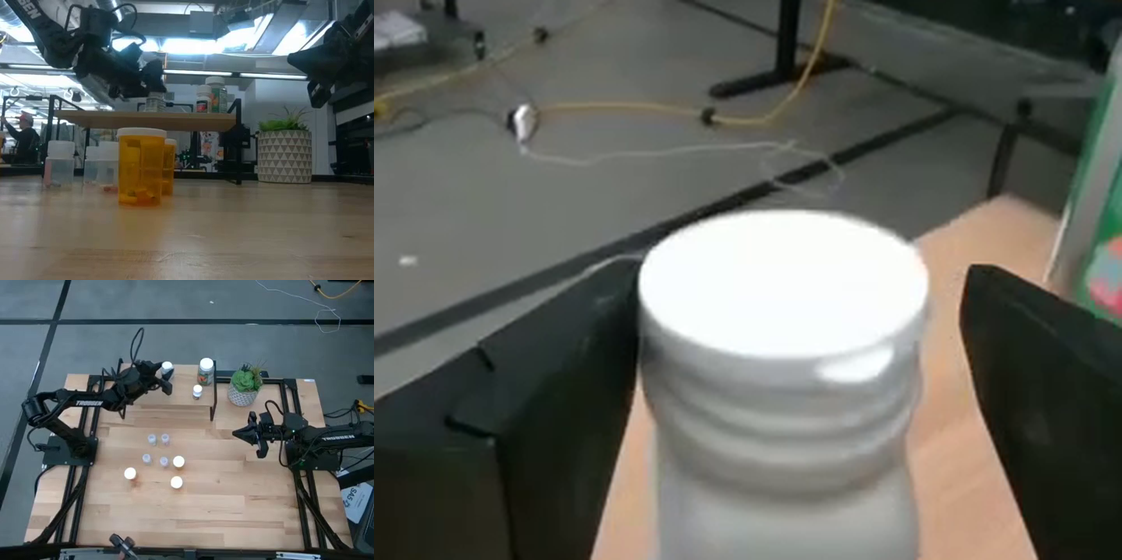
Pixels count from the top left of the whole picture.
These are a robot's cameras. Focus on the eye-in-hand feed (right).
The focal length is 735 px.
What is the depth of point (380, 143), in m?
2.09
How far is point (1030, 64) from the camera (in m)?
3.05
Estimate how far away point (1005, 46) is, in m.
3.26
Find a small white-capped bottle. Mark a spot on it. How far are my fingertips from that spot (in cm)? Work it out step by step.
Where the fingertips would meet: pixel (807, 301), depth ≈ 11.0 cm
Small white-capped bottle: pixel (779, 350), depth ≈ 8.5 cm
Ahead = object depth - fingertip depth = 8.5 - 11.0 = -2.5 cm
Right of the fingertips ≈ -0.5 cm
Down from the fingertips ≈ 0.2 cm
Straight-line distance = √(ahead² + right² + down²) = √((-2.5)² + (-0.5)² + 0.2²) = 2.6 cm
